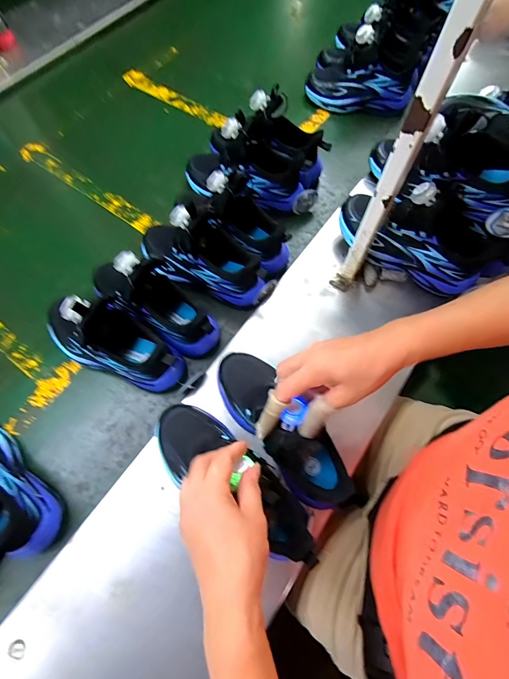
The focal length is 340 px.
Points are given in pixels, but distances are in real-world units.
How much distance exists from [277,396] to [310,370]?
0.137 feet

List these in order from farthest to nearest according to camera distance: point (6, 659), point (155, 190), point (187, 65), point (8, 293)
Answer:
point (187, 65), point (155, 190), point (8, 293), point (6, 659)

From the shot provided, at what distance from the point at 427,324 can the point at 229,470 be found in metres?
0.221

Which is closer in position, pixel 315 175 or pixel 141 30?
pixel 315 175

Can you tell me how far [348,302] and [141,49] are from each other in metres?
0.826

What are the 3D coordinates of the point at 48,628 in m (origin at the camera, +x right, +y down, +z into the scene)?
(-0.226, 0.318, 0.371)

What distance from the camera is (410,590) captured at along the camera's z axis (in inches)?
9.32

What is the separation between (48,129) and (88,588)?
1021 millimetres

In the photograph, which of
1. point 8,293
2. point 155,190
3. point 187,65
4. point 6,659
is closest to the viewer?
point 6,659

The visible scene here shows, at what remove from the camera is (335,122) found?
72.7 cm

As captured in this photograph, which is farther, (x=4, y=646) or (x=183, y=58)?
(x=183, y=58)

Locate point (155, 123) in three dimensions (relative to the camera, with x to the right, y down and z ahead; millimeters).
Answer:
(-210, -459, 718)

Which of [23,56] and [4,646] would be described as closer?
[4,646]

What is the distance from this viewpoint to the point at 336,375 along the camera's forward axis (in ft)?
1.035

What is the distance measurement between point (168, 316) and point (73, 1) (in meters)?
0.936

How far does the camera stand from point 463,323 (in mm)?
299

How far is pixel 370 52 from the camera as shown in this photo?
2.107 ft

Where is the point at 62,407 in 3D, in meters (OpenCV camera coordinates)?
(-0.275, 0.097, 0.485)

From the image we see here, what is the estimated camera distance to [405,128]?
1.049 feet

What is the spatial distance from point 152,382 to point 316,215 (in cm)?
41.9

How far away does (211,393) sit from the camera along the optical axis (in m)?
0.479

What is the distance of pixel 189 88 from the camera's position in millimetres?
801

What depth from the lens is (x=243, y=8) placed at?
1.130 meters
